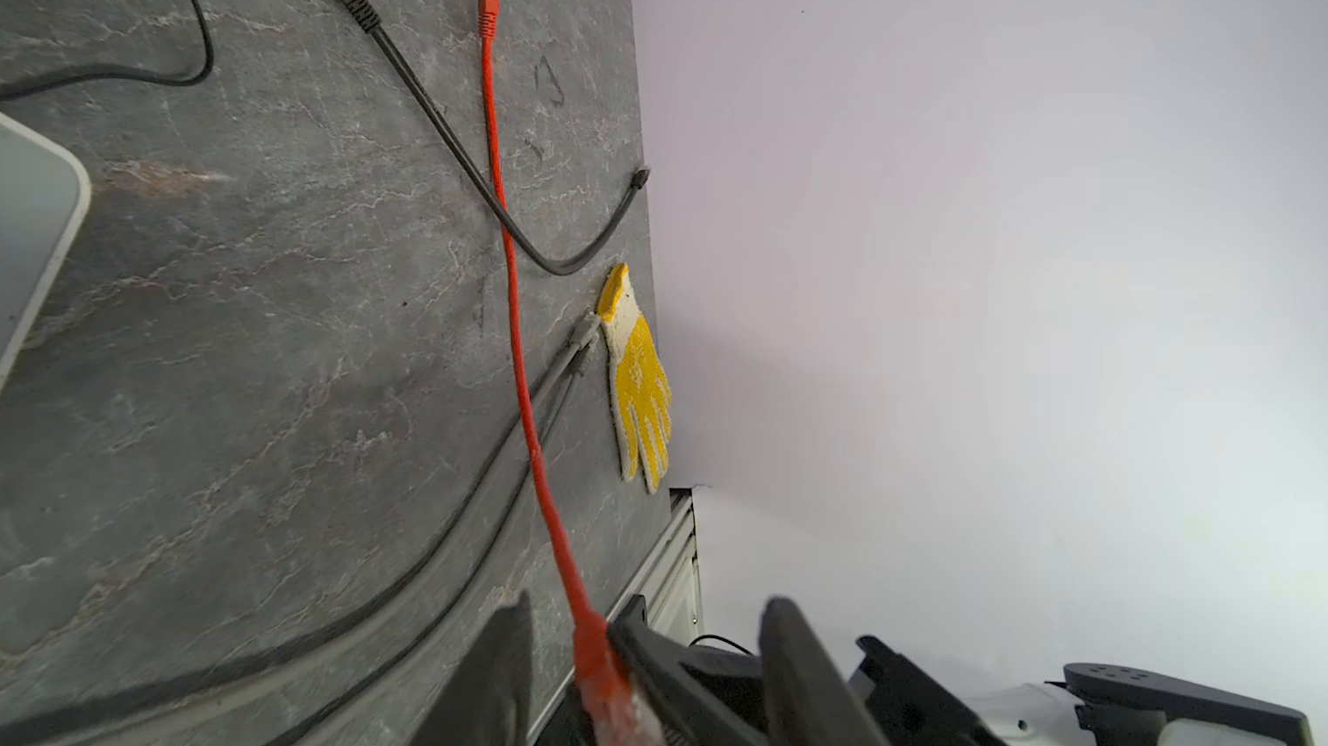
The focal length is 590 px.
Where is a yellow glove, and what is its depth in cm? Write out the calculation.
Pixel: (637, 373)
Opposite edges: (620, 264), (655, 491)
Span in pixels = sqrt((655 - 620)**2 + (491 - 264)**2) = 230 px
Real span ~ 23.0 cm
Depth = focal length * real span / span in pixels = 590 * 23.0 / 230 = 59.0 cm
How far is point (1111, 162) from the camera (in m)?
0.615
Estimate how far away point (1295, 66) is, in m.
0.565
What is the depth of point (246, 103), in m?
0.224
